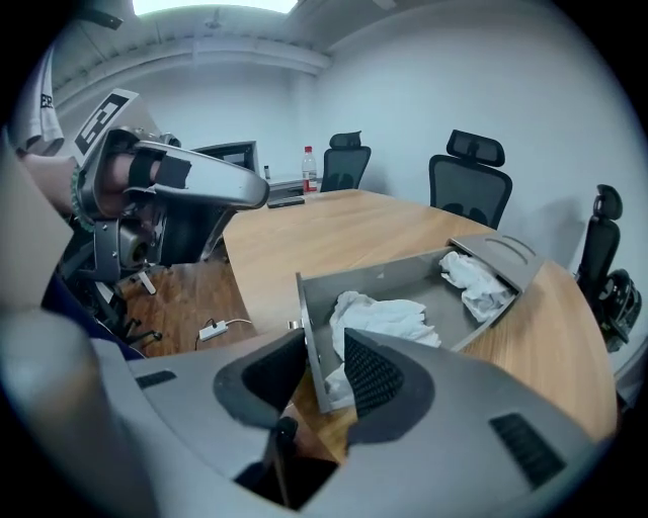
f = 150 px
* **pixel (459, 229) depth estimate (metres):** 0.388
* **farther of pixel (413, 158) and pixel (442, 256):** pixel (413, 158)
* **pixel (322, 132) camera depth (metres):** 1.779
* **pixel (360, 182) range from camera (metres):** 1.721
* **pixel (407, 293) camera distance (metres):** 0.157
* **pixel (354, 257) distance from viewpoint (metres):** 0.264
